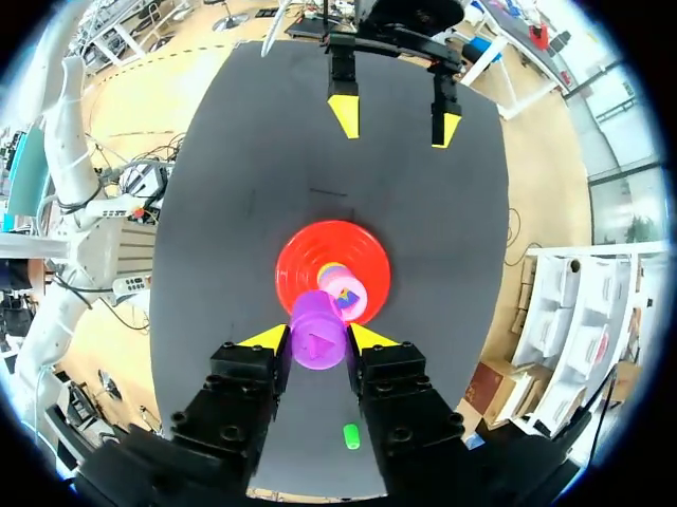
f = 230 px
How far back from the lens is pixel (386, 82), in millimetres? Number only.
344

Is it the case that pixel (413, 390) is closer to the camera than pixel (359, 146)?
Yes

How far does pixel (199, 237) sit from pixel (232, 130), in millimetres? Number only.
197

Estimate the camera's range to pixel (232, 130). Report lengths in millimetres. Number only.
335

